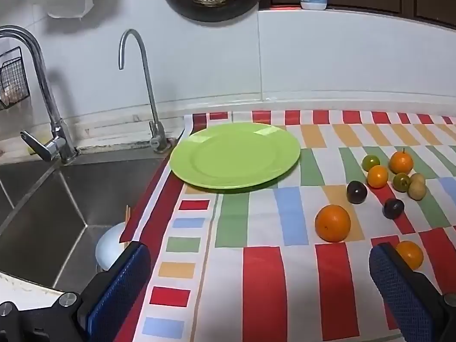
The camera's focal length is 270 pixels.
### To reach the bigger orange @ (x=333, y=222), which is stationary, would the green plate @ (x=231, y=154) move closer to the camera or farther from the camera?
closer

### Getting the green plate @ (x=231, y=154) to the bigger orange @ (x=333, y=222) means moving it which way on screen, right or left?
right

### Taking the bigger orange @ (x=333, y=222) as the starting point, is the green plate @ (x=231, y=154) up or down in the frame?
up

### So the gripper opens to 82mm. Is the bigger orange @ (x=333, y=222) narrow enough for it?
yes

